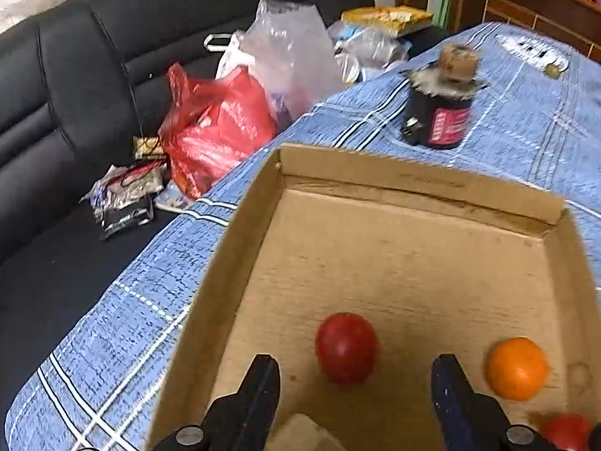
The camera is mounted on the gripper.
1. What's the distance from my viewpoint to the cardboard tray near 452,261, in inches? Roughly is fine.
That's 9 in.
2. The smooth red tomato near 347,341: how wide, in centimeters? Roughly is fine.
3 cm wide.
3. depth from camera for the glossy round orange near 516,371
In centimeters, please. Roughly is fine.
Its depth is about 16 cm.
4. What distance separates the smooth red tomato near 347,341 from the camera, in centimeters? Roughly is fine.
Its depth is about 16 cm.
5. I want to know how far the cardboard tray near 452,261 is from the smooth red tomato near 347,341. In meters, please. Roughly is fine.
0.10 m
